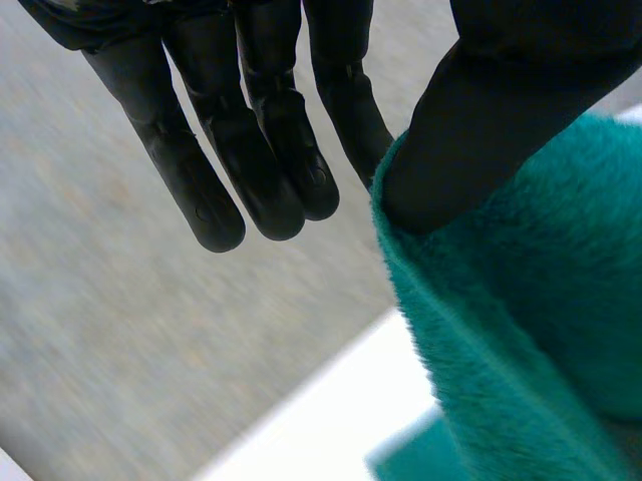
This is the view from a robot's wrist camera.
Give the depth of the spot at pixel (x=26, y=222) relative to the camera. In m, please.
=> 0.533 m
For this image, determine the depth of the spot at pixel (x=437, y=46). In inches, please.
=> 27.7 in
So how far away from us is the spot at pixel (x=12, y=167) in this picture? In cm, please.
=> 52.8 cm
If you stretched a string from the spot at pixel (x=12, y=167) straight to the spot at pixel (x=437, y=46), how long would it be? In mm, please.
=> 699 mm
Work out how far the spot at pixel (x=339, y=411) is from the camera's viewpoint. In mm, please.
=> 507 mm
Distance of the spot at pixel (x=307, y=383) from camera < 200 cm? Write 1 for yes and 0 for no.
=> 1
